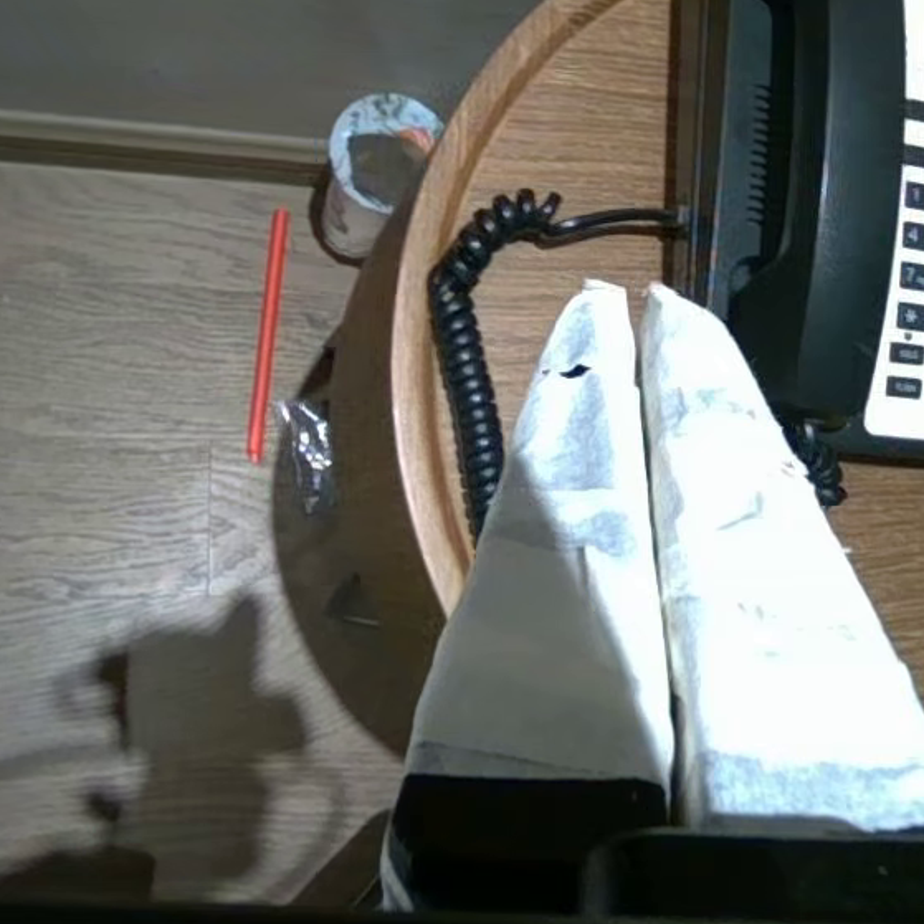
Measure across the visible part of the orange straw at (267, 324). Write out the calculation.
Actual size ~ 23.5 cm
Endpoints: (252, 461), (281, 208)
Apparent size = sqrt((281 - 252)**2 + (461 - 208)**2) = 255 px
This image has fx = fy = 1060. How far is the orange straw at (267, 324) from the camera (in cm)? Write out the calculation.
Distance = focal length * actual size / apparent size = 1060 * 23.5 / 255 = 97.7 cm
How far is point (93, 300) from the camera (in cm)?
91.6
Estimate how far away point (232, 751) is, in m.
0.874
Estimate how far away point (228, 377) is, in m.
0.935
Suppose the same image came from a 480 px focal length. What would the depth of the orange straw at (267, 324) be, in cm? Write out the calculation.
Distance = focal length * actual size / apparent size = 480 * 23.5 / 255 = 44.2 cm
